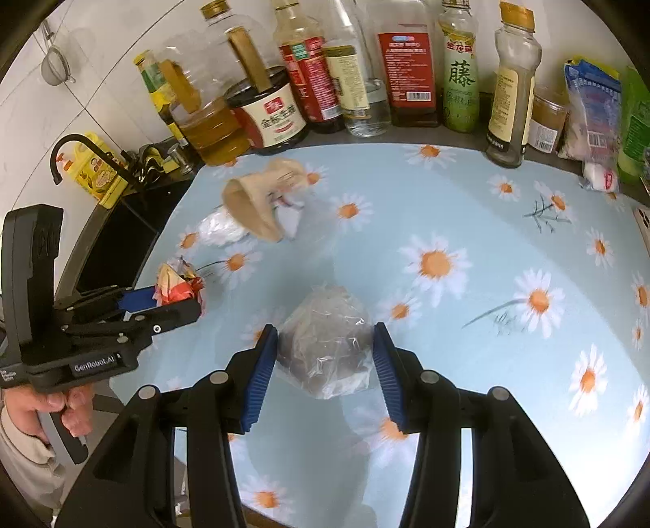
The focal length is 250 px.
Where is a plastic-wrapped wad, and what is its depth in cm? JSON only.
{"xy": [325, 345], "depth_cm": 10.0}
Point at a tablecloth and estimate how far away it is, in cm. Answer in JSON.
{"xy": [466, 202], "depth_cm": 21.5}
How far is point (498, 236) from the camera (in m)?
0.19
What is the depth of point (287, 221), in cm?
20.0
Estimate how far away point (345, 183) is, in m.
0.27
